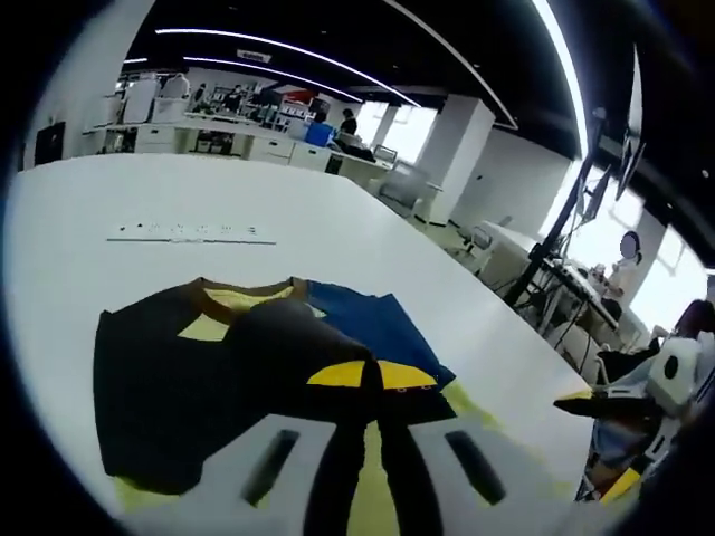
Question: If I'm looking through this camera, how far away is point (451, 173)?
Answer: 3783 millimeters

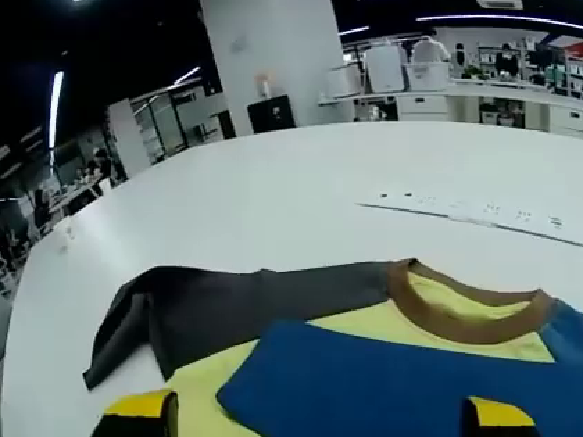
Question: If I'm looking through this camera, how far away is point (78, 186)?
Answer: 4241 millimeters

